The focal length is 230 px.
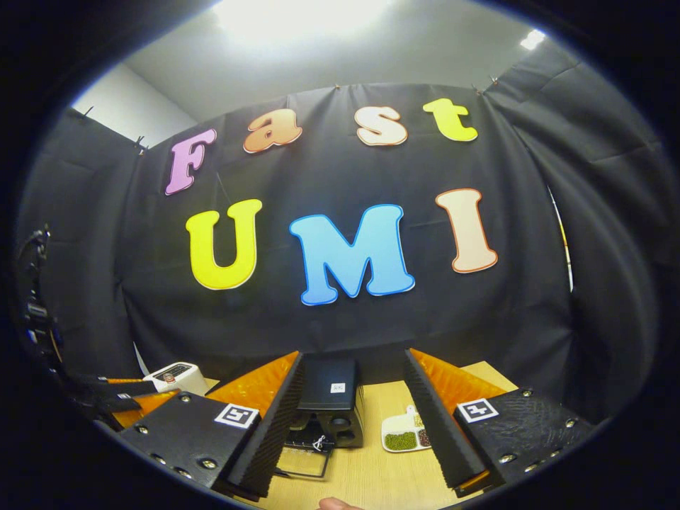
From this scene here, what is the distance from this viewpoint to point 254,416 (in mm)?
59

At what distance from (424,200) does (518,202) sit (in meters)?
0.353

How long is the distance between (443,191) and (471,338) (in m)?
0.548

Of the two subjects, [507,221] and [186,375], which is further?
[507,221]

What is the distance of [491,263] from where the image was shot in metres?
0.590

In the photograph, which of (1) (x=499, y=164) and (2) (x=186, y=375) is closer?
(2) (x=186, y=375)

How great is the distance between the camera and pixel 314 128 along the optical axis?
674mm

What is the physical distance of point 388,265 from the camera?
0.622 meters

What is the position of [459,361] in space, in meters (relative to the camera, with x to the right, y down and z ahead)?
(0.400, 0.407, 0.605)

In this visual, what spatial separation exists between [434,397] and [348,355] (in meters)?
0.618

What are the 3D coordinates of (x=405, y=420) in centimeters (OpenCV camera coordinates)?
(15.9, 46.8, 40.1)

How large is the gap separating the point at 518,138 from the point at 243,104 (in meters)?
1.416

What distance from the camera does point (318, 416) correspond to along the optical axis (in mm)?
319

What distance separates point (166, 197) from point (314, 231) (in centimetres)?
64.4

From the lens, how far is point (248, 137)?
68.5 centimetres

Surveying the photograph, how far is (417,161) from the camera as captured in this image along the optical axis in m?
0.637

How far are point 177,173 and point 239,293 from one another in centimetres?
60.6

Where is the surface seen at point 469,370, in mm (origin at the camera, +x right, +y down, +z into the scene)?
(438, 447, 582)

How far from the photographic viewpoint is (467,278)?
604 millimetres

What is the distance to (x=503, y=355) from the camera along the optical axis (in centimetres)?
57.6
